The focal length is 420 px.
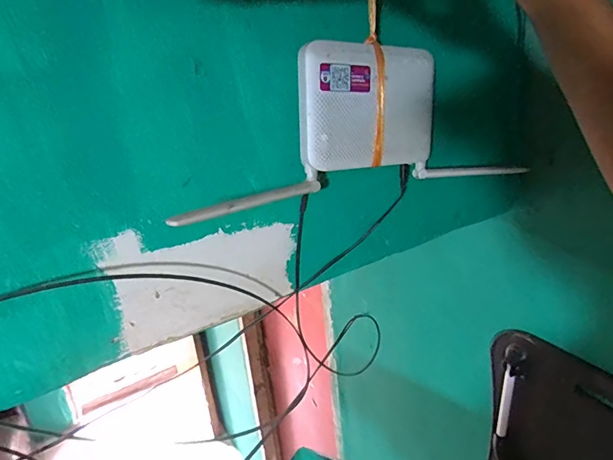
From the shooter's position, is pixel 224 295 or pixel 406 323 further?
pixel 406 323

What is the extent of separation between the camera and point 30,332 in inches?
13.97

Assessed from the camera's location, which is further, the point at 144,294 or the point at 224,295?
the point at 224,295

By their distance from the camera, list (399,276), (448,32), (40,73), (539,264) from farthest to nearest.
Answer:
(399,276) → (539,264) → (448,32) → (40,73)

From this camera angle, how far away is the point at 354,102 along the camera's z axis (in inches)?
16.58

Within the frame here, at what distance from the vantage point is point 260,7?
0.392 metres

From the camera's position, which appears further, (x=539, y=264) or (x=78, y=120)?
(x=539, y=264)

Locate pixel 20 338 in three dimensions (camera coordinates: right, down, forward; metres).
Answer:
(-0.233, 0.088, 0.351)

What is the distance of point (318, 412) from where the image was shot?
71.36 inches

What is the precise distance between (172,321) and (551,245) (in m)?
0.565

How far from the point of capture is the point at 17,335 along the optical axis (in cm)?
35.0

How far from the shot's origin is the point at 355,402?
1.313 meters

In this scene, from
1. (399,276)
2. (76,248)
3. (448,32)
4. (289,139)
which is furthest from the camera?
(399,276)

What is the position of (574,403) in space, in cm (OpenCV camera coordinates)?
(42.2, 27.3, 65.5)

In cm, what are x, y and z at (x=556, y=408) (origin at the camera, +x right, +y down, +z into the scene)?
(40.7, 28.9, 67.7)

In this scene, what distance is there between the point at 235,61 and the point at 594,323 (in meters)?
0.662

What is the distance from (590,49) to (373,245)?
1.036 ft

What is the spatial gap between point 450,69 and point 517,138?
0.131 metres

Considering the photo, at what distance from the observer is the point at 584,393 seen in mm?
641

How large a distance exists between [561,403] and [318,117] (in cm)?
61.5

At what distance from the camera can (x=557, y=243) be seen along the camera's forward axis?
2.089 ft

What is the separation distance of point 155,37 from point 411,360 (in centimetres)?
90.4

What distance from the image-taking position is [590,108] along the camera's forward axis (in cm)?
29.7
